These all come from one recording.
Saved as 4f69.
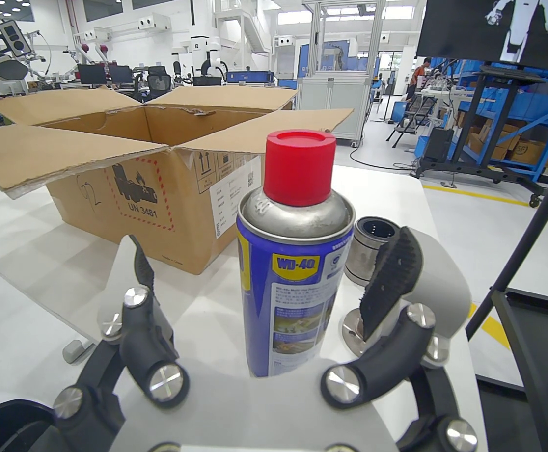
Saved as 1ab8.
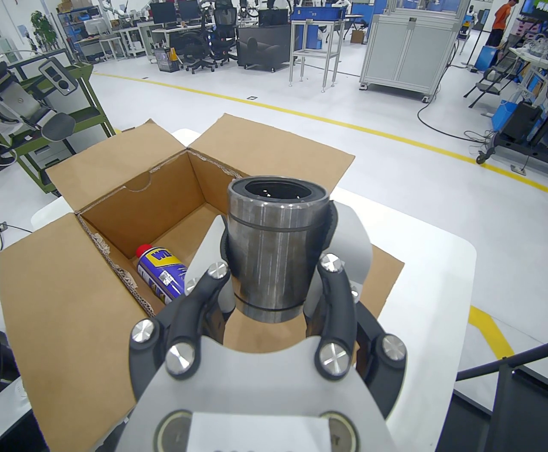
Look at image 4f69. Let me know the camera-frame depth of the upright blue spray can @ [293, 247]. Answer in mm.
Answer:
About 107 millimetres.
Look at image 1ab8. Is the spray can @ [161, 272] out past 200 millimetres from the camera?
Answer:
Yes.
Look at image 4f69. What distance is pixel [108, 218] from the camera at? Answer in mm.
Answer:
That's 310 millimetres.
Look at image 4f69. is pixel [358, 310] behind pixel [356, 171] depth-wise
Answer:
No.
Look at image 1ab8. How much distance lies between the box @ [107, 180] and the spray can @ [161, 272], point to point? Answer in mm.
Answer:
approx 190 millimetres
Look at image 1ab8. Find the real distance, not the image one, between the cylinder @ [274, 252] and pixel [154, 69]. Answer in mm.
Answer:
Around 5845 millimetres.
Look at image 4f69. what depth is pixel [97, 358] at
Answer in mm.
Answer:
Looks like 72 millimetres.
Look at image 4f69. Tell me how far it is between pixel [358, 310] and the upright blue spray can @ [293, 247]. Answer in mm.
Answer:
About 186 millimetres.
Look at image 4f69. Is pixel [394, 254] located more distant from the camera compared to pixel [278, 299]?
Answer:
No.
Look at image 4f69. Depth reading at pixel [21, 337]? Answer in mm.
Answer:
Roughly 755 millimetres.
